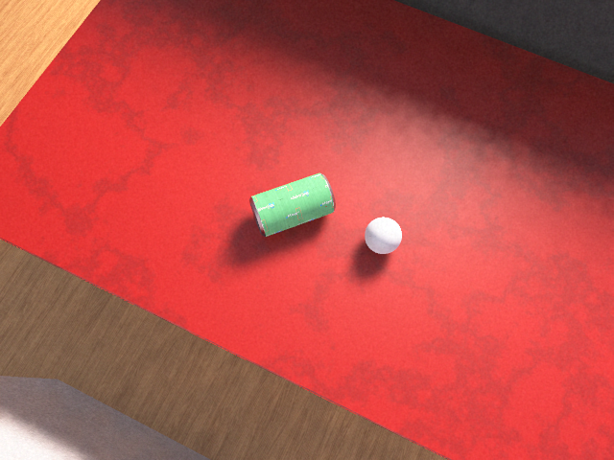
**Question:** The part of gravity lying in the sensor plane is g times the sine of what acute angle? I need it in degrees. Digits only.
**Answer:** 19

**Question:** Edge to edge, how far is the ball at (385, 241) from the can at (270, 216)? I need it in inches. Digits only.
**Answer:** 2.2

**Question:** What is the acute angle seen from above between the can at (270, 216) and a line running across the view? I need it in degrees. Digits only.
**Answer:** 21

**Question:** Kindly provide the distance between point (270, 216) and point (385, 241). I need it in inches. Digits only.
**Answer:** 6.9

